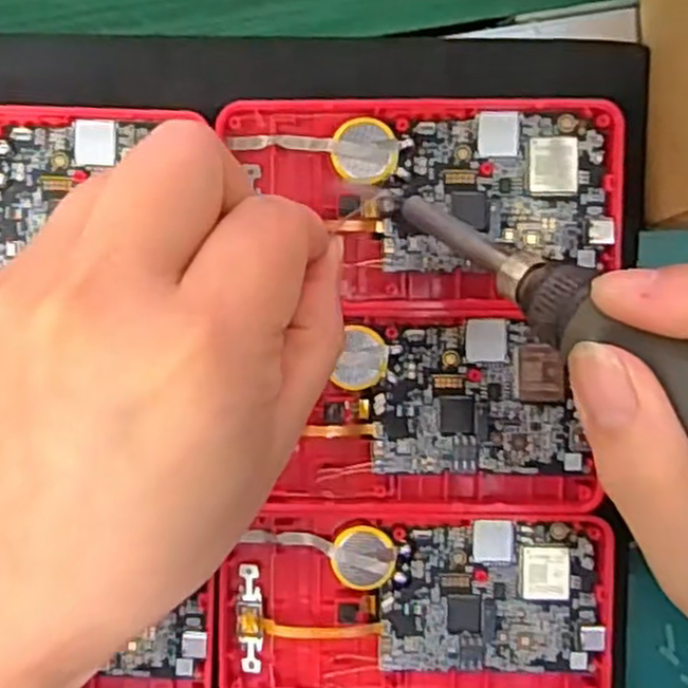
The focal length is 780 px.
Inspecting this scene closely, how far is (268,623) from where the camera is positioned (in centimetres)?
24.8

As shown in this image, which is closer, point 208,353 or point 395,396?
point 208,353

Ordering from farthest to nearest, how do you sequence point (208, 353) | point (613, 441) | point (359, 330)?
point (359, 330) > point (613, 441) > point (208, 353)

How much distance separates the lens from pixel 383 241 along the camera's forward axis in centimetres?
24.0

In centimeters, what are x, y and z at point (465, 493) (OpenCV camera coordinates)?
(3.7, 4.6, 24.5)

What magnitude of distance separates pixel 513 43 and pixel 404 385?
0.379 feet

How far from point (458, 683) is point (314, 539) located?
0.209ft

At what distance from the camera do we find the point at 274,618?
249 millimetres

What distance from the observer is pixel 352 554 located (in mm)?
245

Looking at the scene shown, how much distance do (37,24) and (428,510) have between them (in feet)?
0.664

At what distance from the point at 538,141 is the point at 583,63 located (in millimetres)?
34

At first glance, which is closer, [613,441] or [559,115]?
[613,441]

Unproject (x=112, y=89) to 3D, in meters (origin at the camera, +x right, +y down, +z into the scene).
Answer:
(-0.072, -0.080, 0.239)

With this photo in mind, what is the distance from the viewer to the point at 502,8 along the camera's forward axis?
0.851ft

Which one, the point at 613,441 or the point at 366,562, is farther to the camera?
the point at 366,562

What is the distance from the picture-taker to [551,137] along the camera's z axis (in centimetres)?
23.8

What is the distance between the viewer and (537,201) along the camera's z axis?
24.0 centimetres

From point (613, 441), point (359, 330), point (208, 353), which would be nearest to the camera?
point (208, 353)

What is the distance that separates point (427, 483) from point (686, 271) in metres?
0.115

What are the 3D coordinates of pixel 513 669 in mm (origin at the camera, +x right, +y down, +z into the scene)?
(52, 102, 248)

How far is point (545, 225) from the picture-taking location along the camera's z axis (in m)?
0.241

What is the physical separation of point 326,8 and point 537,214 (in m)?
0.098

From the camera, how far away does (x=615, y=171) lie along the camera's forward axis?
0.237m
